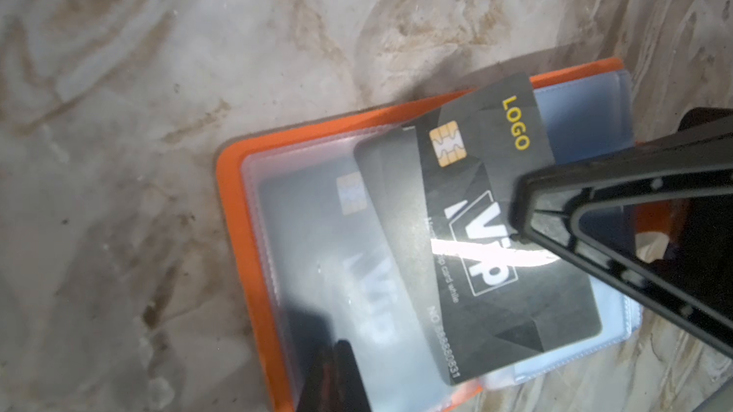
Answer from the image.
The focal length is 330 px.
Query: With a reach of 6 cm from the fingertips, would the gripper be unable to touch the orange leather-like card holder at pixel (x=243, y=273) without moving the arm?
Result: No.
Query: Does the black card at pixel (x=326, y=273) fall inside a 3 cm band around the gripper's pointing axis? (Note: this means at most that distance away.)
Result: Yes.
